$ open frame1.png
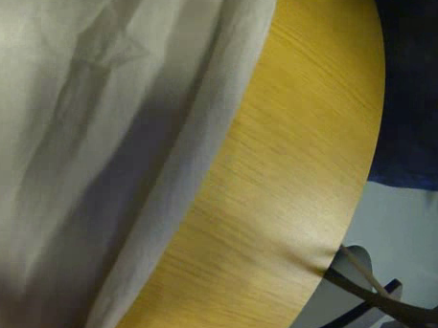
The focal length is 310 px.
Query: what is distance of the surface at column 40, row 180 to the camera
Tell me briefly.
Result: 9.9 centimetres or so.
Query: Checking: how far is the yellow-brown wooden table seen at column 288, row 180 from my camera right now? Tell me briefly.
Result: 14.6 centimetres, roughly.
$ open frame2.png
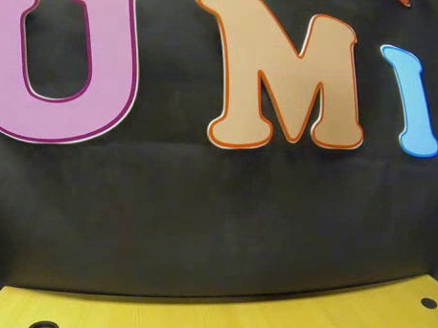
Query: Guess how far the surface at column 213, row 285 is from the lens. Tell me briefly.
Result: Estimated at 52.8 centimetres.
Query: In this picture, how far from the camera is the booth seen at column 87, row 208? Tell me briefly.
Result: I'd say 44.6 centimetres.
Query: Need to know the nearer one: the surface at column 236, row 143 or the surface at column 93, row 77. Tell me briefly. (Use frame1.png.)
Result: It's the surface at column 93, row 77.
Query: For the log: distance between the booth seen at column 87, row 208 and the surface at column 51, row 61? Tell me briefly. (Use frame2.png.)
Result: Around 27.2 centimetres.
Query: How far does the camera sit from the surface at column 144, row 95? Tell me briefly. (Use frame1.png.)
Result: Close to 11.6 centimetres.
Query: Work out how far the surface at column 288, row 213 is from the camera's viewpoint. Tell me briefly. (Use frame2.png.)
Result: It's about 52.8 centimetres away.
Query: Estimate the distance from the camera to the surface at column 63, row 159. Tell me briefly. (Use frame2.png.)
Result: Depth: 42.0 centimetres.
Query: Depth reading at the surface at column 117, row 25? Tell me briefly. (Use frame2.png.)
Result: That's 38.9 centimetres.
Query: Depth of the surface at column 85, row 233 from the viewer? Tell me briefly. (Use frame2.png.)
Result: Maybe 45.3 centimetres.
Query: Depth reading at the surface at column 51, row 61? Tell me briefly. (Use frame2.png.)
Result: Its depth is about 38.3 centimetres.
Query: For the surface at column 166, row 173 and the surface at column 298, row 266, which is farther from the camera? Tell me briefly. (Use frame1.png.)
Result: The surface at column 298, row 266 lies farther out.
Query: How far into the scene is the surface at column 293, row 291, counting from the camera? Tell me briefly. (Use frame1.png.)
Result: About 15.3 centimetres.
